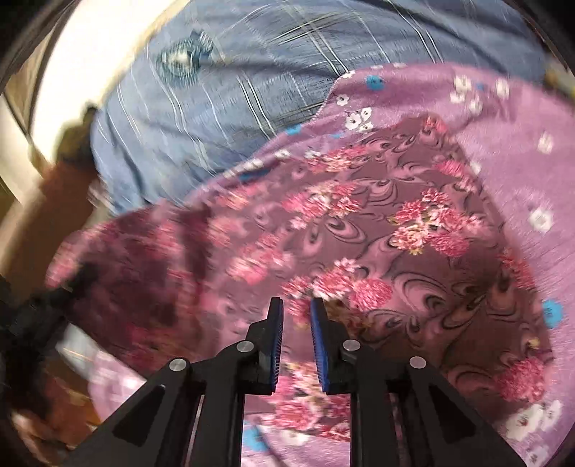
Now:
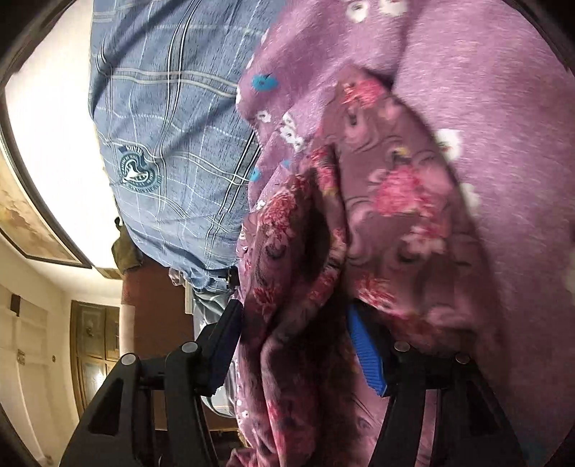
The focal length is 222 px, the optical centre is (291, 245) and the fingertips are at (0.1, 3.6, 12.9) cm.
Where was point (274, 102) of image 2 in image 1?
[360, 98]
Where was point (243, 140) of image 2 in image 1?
[304, 103]
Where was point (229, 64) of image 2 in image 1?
[351, 56]
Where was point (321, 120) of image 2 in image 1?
[397, 123]
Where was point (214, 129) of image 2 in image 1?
[291, 79]
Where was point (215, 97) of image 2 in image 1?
[325, 62]
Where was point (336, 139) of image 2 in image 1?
[409, 134]
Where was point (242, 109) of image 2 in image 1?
[341, 83]
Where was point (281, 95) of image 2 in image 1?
[370, 97]
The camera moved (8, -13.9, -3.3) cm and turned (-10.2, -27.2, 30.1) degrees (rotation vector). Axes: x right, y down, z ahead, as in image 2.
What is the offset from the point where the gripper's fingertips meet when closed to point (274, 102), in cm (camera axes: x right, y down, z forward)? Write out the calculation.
Same point in image 1: (360, 98)
Lens distortion: too large to triangulate
Depth ≈ 19.1 cm
Right of the camera ≈ -1.6 cm
Down from the camera ≈ -14.4 cm
From the fingertips = (right, down, depth) - fingertips = (-1.6, -14.4, 19.1) - (0.1, 3.6, 12.9) = (-1.7, -18.0, 6.2) cm
Between the fingers? no
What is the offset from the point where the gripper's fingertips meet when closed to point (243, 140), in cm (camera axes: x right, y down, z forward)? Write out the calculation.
Same point in image 1: (304, 103)
Lens distortion: too large to triangulate
Depth ≈ 27.2 cm
Right of the camera ≈ -6.5 cm
Down from the camera ≈ -14.2 cm
From the fingertips = (right, down, depth) - fingertips = (-6.5, -14.2, 27.2) - (0.1, 3.6, 12.9) = (-6.6, -17.8, 14.3) cm
Between the fingers? no
